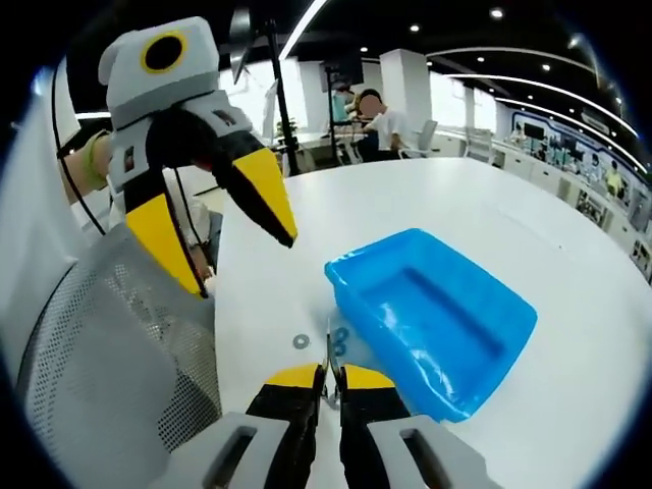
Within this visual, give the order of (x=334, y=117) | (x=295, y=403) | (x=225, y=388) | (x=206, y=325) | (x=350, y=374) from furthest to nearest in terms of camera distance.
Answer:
(x=334, y=117), (x=206, y=325), (x=225, y=388), (x=350, y=374), (x=295, y=403)

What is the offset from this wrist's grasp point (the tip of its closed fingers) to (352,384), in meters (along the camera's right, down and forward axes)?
(0.007, -0.007, -0.042)

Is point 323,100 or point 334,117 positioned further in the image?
point 323,100

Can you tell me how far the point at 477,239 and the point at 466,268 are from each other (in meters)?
0.163

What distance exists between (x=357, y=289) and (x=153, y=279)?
229mm

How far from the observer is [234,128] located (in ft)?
0.300

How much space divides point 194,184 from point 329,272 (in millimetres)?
4494

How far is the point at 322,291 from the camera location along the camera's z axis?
0.244m

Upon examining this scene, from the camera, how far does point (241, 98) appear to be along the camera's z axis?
9.401ft

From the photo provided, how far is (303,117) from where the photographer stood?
3.521 m

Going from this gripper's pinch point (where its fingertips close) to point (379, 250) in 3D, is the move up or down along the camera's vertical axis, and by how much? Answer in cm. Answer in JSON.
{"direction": "up", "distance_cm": 7.2}

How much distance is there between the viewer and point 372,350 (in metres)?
0.176

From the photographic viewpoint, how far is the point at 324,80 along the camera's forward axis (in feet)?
4.681

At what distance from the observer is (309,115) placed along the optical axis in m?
3.537

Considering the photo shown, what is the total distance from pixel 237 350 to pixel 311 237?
208mm

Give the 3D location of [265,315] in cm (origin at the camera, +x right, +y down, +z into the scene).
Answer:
(-6.9, 6.0, 22.2)

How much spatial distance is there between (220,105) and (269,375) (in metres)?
0.208

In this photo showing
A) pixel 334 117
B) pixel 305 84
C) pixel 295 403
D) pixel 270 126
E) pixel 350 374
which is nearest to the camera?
pixel 295 403

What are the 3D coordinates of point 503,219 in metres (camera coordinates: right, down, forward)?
(0.370, -0.086, 0.339)

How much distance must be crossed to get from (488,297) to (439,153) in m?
3.279

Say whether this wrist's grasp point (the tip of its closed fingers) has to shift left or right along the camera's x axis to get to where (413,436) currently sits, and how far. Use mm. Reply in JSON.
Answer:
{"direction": "right", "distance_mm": 23}

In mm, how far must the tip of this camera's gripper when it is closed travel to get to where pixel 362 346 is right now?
64

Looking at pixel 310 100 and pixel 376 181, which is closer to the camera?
pixel 376 181

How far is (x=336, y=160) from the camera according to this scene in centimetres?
210.1

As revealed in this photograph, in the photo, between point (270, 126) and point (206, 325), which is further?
point (270, 126)

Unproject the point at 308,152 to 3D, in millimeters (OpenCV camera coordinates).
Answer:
(-275, -1410, 2553)

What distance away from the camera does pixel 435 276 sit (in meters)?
0.220
